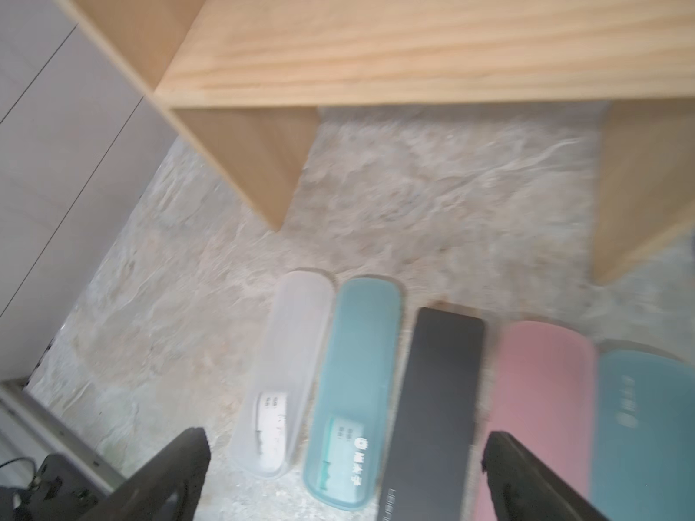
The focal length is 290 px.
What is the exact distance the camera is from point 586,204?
326 mm

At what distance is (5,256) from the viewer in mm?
469

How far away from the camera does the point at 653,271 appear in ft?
0.936

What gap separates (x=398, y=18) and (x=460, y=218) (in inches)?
8.77

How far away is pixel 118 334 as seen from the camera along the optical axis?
0.456 metres

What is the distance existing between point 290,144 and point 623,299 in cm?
42.4

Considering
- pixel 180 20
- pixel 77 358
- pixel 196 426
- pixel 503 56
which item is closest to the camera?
pixel 503 56

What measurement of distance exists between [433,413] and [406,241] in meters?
0.186

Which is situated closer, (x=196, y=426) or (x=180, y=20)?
(x=180, y=20)

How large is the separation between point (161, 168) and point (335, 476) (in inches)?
23.54

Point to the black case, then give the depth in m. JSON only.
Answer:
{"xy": [441, 383], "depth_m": 0.284}

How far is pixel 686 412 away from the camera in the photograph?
0.227m

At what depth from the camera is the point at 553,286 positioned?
0.305 m

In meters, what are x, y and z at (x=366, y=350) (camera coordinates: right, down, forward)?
(0.021, 0.097, 0.329)

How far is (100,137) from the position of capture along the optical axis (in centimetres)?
56.8

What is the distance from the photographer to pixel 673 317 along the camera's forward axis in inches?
10.53

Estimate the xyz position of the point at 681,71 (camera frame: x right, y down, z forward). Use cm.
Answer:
(14.3, -7.5, 13.1)
